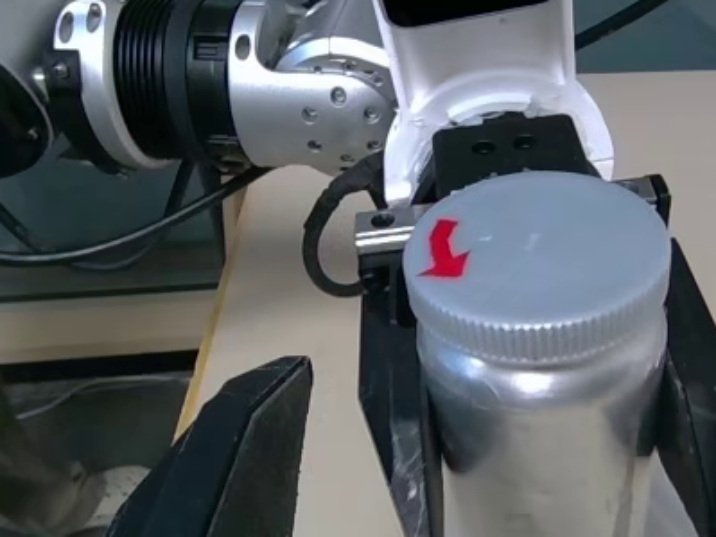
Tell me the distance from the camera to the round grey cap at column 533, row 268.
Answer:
Somewhere near 12.3 cm.
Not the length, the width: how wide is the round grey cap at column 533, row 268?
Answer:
That'd be about 4.6 cm.
